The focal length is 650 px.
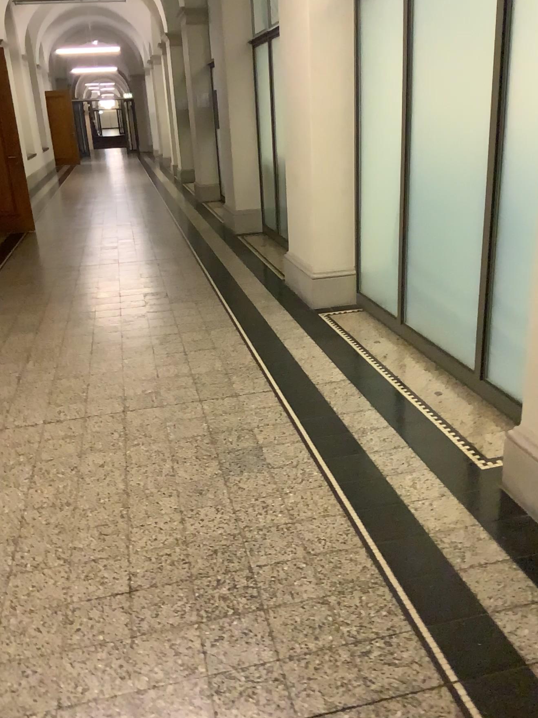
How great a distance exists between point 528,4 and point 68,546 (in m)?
2.75

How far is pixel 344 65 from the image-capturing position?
14.4 feet

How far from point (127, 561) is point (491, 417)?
1.80 m

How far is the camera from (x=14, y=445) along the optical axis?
3.14m

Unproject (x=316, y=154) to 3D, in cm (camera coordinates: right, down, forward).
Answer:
(35, -148, 469)

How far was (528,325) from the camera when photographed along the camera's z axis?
235cm

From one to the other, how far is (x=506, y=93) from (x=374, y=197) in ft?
6.08

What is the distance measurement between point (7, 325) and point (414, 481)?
349 centimetres

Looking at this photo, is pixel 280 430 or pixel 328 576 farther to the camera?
pixel 280 430

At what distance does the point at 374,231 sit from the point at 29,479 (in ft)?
9.88

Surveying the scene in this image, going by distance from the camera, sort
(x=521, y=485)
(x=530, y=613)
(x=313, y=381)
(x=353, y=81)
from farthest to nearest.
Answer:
(x=353, y=81), (x=313, y=381), (x=521, y=485), (x=530, y=613)

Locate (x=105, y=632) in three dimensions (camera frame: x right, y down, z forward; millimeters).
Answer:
(-491, 820, 1970)

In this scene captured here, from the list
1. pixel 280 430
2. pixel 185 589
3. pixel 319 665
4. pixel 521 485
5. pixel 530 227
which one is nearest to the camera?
pixel 319 665

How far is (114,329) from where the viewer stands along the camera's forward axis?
184 inches

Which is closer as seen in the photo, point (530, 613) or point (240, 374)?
point (530, 613)

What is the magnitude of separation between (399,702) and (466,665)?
225 millimetres

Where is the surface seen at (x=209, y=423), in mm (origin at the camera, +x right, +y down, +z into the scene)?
(-295, 322, 3236)

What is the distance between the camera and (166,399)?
139 inches

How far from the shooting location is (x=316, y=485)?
2677 millimetres

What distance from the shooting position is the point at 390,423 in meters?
3.13

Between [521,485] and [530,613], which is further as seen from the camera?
[521,485]

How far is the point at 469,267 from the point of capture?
10.8 feet

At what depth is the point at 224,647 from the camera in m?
1.89
